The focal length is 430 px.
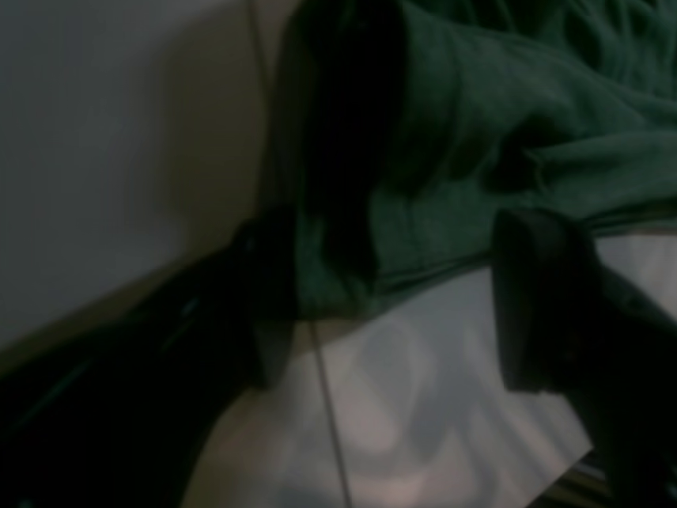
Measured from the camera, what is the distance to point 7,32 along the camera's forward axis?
96 millimetres

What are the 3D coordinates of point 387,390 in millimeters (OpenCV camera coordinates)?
(16, 43, 133)

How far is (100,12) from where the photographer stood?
0.336 feet

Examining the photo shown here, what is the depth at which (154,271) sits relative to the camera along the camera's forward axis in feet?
0.350

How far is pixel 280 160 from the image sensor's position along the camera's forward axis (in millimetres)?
120

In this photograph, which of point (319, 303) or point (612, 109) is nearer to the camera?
point (319, 303)

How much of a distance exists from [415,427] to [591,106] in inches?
5.95

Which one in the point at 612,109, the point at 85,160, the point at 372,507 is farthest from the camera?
the point at 612,109

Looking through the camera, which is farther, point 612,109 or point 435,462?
point 612,109

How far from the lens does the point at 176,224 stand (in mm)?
109

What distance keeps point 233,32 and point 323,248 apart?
0.059m

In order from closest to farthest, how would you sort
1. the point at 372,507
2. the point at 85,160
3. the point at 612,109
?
the point at 85,160 < the point at 372,507 < the point at 612,109

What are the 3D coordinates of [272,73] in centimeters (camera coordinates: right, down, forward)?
(-1.7, -4.8, 11.9)

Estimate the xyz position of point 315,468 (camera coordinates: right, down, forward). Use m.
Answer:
(-0.006, 0.060, 0.123)

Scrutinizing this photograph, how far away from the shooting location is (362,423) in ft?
0.425

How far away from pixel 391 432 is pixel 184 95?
110 millimetres

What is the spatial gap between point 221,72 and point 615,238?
0.196 m

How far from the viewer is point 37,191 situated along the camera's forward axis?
0.098 metres

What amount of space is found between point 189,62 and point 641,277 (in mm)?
231

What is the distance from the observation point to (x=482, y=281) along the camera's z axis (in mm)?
152

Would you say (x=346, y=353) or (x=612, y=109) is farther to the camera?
(x=612, y=109)

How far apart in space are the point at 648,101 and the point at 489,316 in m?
0.168

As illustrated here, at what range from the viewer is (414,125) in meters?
0.111
